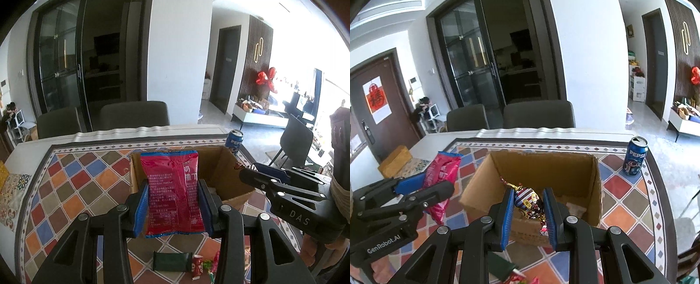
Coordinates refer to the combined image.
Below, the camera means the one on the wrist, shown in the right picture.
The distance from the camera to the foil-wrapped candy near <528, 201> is 10.9 cm.
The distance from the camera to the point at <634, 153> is 31.5 cm.
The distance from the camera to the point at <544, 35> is 115.0 cm.
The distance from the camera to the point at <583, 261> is 4.3 cm.
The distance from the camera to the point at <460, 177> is 51.0 cm.
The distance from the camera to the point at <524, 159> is 31.2 cm.
